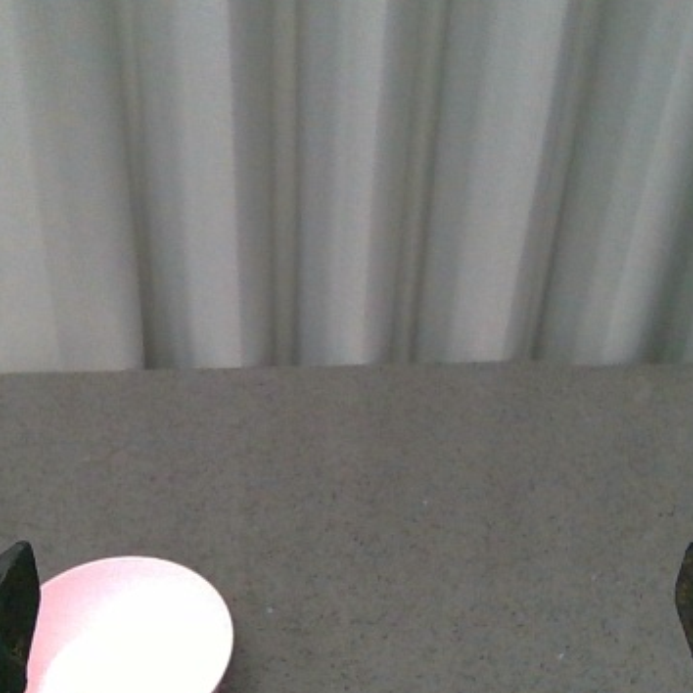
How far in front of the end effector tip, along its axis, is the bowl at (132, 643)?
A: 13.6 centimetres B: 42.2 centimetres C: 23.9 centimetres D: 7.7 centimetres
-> C
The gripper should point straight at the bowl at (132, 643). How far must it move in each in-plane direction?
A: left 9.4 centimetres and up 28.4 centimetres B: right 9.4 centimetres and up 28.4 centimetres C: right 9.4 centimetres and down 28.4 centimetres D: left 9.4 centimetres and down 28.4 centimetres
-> D
